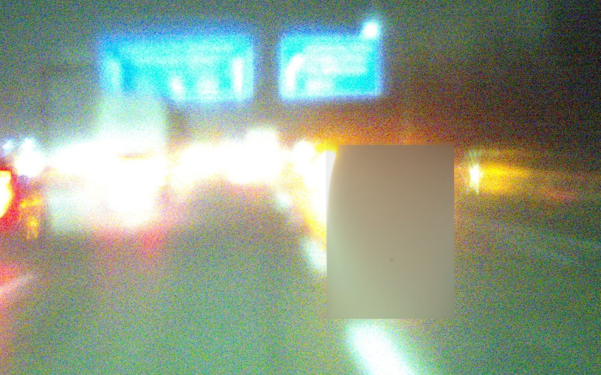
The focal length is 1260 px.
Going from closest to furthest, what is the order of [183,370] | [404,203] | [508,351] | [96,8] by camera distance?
[183,370]
[508,351]
[404,203]
[96,8]

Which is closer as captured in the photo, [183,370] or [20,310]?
[183,370]

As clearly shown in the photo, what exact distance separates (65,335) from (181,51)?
6702 cm

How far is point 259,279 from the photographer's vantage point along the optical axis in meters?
16.0

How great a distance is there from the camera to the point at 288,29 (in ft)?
253

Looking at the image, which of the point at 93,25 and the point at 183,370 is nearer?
the point at 183,370

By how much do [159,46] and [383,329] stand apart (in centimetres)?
6740

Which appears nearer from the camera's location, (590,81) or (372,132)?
(590,81)

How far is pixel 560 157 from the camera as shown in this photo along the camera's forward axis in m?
32.0

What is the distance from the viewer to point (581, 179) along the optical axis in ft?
105

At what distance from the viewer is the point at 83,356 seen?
9.65 metres

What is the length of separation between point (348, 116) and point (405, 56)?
5.03 metres

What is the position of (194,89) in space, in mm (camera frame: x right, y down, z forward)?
(-6536, -5968, 77127)

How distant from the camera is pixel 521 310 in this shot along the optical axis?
42.0 ft

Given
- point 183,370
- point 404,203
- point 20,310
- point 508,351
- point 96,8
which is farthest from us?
point 96,8

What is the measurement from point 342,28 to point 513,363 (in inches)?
2699

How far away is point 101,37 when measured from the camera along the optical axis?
76724 millimetres

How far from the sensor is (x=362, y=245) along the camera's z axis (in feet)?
255

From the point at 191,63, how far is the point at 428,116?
1497 cm

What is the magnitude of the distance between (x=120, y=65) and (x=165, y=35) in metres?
3.30

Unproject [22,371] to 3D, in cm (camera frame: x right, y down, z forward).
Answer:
(-200, 132, 908)

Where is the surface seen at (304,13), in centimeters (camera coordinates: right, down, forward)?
(25, -1059, 7701)

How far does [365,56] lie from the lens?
77356 mm
